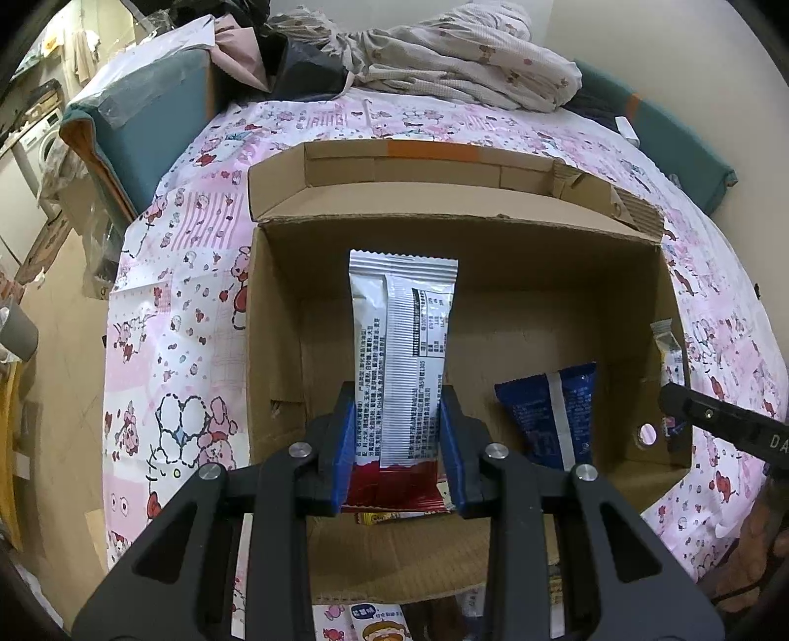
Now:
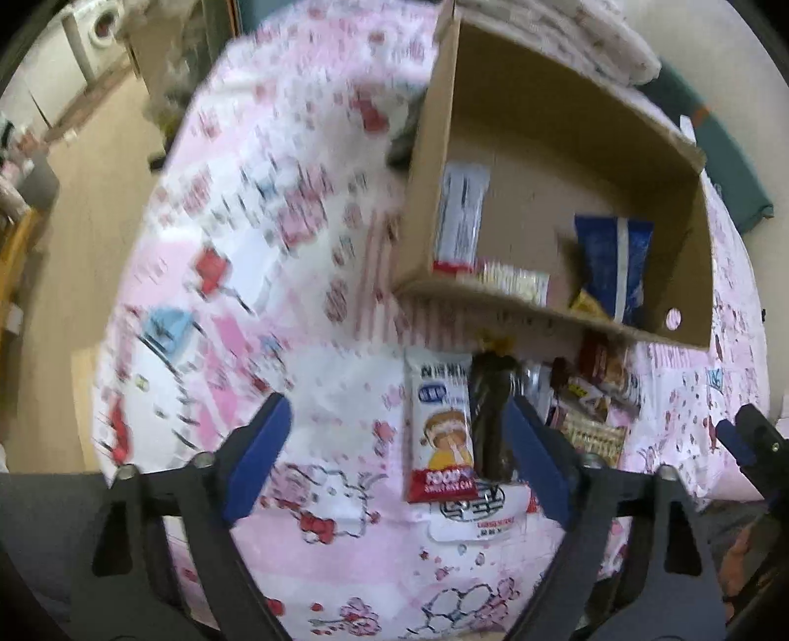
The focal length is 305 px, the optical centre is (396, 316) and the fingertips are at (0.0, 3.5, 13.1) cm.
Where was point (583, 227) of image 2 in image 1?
[507, 395]
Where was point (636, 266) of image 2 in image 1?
[581, 420]
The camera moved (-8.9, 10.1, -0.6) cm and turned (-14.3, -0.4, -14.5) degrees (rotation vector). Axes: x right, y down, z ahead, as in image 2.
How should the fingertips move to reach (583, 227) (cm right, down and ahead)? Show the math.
Same point in image 1: (507, 395)
Lens distortion: too large to triangulate
Depth ~ 21.9 cm
Right of the camera ~ 16.1 cm
Down from the camera ~ -7.7 cm
From the fingertips = (right, down, depth) - fingertips = (16.1, -7.7, 21.9) - (0.0, 3.5, 13.1) = (16.1, -11.2, 8.8) cm
Is that point where the fingertips would close? no
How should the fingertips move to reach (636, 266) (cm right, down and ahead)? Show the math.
Same point in image 1: (581, 420)
Lens distortion: too large to triangulate
Depth ~ 19.6 cm
Right of the camera ~ 20.3 cm
Down from the camera ~ -4.2 cm
From the fingertips = (right, down, depth) - fingertips = (20.3, -4.2, 19.6) - (0.0, 3.5, 13.1) = (20.3, -7.7, 6.5) cm
Is that point where the fingertips would close? no
